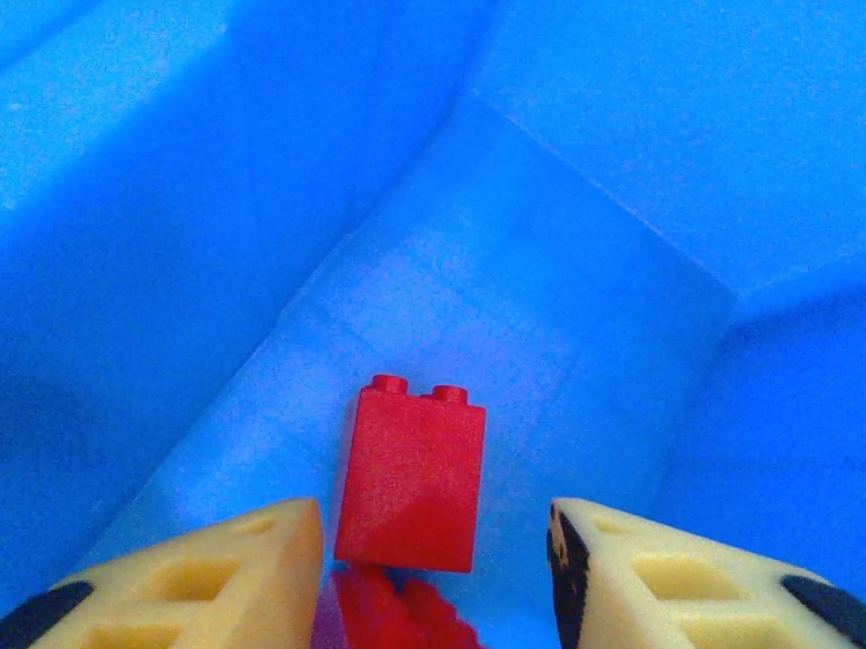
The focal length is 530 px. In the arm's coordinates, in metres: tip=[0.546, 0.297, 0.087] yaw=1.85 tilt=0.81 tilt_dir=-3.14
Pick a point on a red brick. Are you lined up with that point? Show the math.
Red brick: pixel (410, 473)
Where the gripper would land if it went straight down: (400, 521)
Error right in the image ≈ 0.002 m
Error up in the image ≈ 0.010 m
Image right, in the arm's axes = (cos(yaw), sin(yaw)) = (cos(1.85), sin(1.85)) = (-0.276, 0.961)
Image up, in the arm's axes = (-sin(yaw), cos(yaw)) = (-0.961, -0.276)
Move = error right × image right + error up × image up = 0.002 × (-0.276, 0.961) + 0.010 × (-0.961, -0.276) = (-0.010, -0.001) m
New position = tip + move = (0.546, 0.297) + (-0.010, -0.001) = (0.536, 0.296) m
Length of the move = √((-0.010)² + (-0.001)²) = 0.010 m
Lined up (within 0.02 m)? 0.010 < 0.02, so yes
